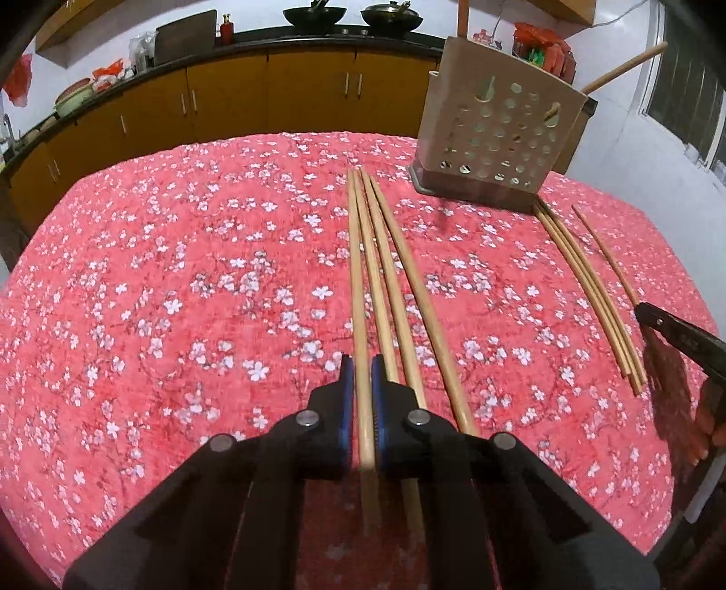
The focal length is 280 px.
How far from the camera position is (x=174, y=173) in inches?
9.06

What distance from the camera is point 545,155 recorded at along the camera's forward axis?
0.618ft

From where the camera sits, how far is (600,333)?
15.6cm

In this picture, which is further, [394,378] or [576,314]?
[576,314]

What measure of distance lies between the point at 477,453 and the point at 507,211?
0.781ft

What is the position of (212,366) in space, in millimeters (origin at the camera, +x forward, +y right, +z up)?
(120, -73, -35)

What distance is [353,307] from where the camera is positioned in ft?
0.484

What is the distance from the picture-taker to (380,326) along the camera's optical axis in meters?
0.140

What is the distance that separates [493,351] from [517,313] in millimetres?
37

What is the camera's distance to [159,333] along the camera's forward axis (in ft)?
0.411

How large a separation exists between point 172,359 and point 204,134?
136.1 cm

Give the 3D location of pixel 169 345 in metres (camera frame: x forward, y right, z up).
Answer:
(0.123, -0.104, -0.027)

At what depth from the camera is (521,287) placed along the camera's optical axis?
0.565ft

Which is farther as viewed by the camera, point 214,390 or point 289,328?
point 289,328

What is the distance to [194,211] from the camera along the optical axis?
0.628 ft

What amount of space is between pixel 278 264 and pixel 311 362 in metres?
0.067

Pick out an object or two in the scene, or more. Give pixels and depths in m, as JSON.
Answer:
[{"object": "perforated holder", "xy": [495, 132], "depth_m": 0.177}, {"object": "red flowered desk", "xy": [182, 272], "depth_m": 0.153}]

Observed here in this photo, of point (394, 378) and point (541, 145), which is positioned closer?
point (394, 378)
